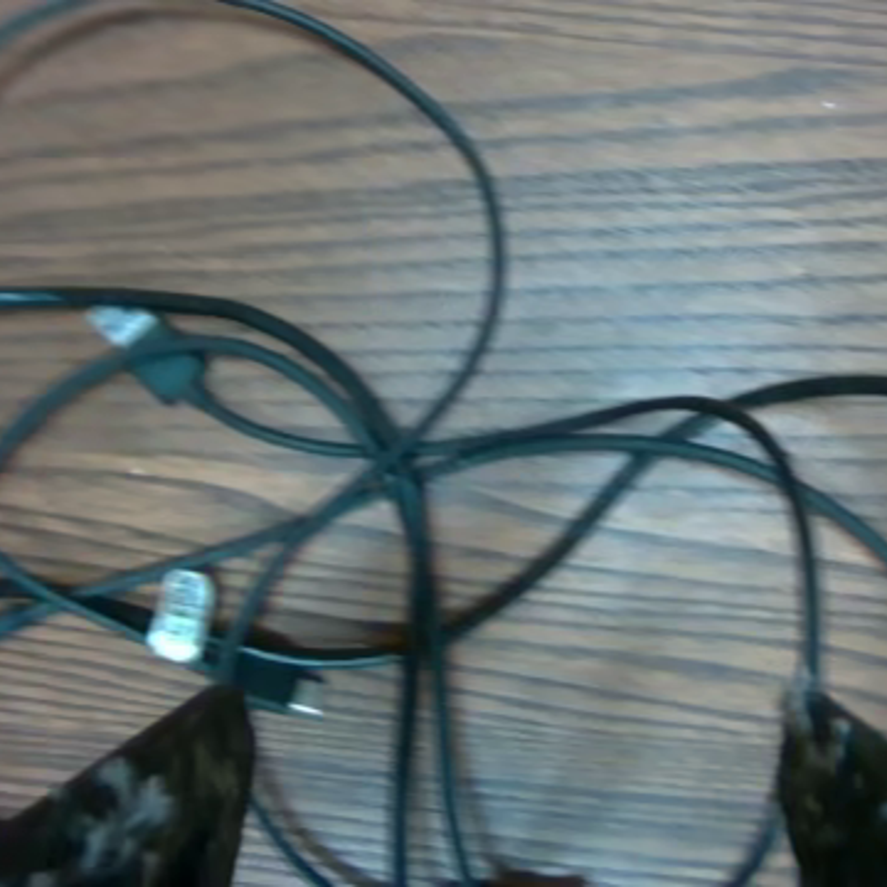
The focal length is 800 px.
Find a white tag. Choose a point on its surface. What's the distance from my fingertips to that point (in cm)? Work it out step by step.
Where the fingertips would meet: at (514, 728), depth ≈ 9.5 cm
White tag: at (178, 636), depth ≈ 19.0 cm
Forward = object depth - fingertip depth = 19.0 - 9.5 = 9.5 cm
Right of the fingertips ≈ -8.1 cm
Down from the fingertips ≈ 1.2 cm
Straight-line distance = √(forward² + right² + down²) = √(9.5² + (-8.1)² + 1.2²) = 12.5 cm
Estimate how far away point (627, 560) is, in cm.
20.5
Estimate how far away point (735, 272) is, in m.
0.209
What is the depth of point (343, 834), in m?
0.202
